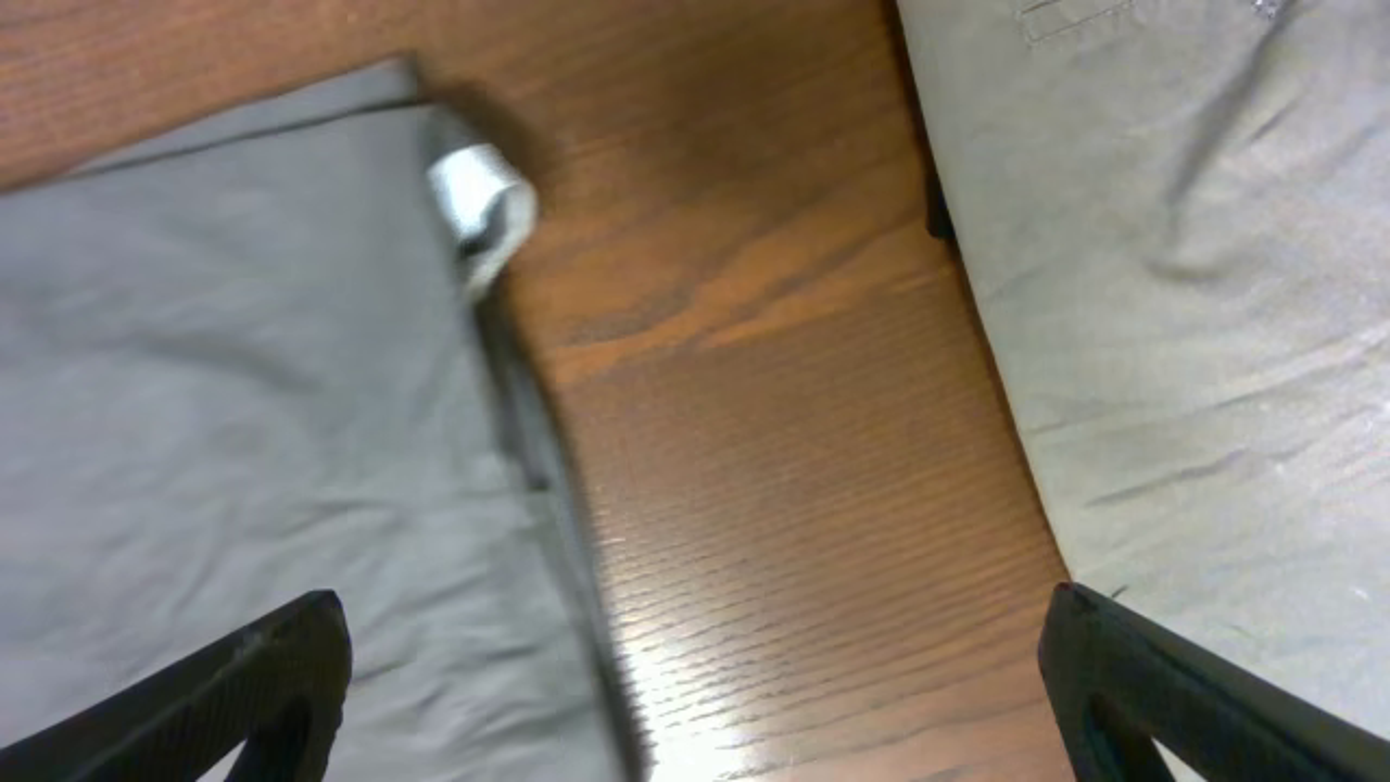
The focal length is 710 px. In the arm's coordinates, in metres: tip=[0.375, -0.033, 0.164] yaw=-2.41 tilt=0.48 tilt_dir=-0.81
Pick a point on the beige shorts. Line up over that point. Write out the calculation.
Beige shorts: at (1176, 326)
Going straight down, the gripper lands at: (695, 502)
Offset right in the picture ≈ 0.158 m
Offset up in the picture ≈ 0.064 m
Picture right, in the arm's axes = (cos(yaw), sin(yaw)) = (cos(-2.41), sin(-2.41)) = (-0.744, -0.668)
Picture up, in the arm's axes = (-sin(yaw), cos(yaw)) = (0.668, -0.744)
Move = offset right × picture right + offset up × picture up = 0.158 × (-0.744, -0.668) + 0.064 × (0.668, -0.744) = (-0.075, -0.153) m
Goal = tip + move = (0.375, -0.033) + (-0.075, -0.153) = (0.300, -0.186) m
Distance to move = √((-0.075)² + (-0.153)²) = 0.170 m
Already lined up (within 0.02 m)? 0.170 ≥ 0.02, so no
